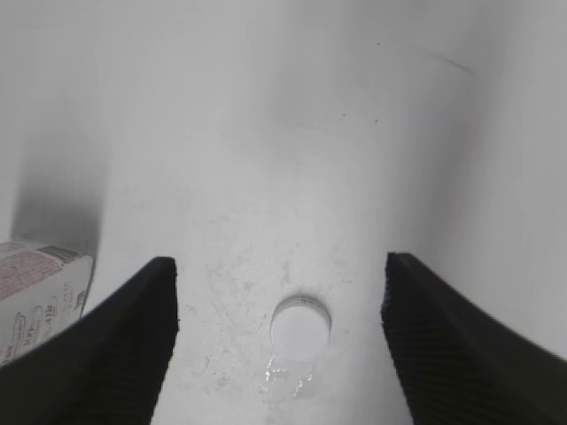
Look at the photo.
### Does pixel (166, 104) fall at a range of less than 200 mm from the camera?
No

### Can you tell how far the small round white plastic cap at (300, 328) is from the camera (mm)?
281 mm

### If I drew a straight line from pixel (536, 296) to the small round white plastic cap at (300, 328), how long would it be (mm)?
147 mm

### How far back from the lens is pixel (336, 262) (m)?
0.281 m

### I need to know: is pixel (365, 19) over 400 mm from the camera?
No

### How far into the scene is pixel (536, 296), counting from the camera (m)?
0.270 m

